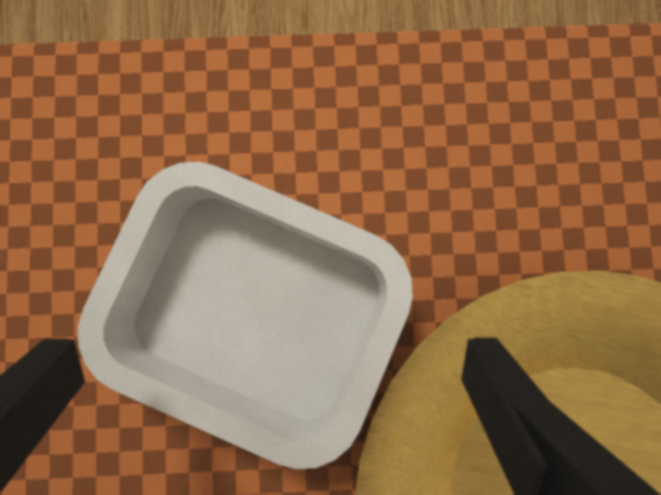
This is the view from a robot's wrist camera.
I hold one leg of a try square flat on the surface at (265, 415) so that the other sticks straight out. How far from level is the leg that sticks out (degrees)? 0
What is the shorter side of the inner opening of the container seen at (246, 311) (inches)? 2
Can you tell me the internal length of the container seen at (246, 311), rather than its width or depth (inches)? 3
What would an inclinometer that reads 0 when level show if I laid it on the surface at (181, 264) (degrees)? 0
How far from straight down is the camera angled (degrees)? 5
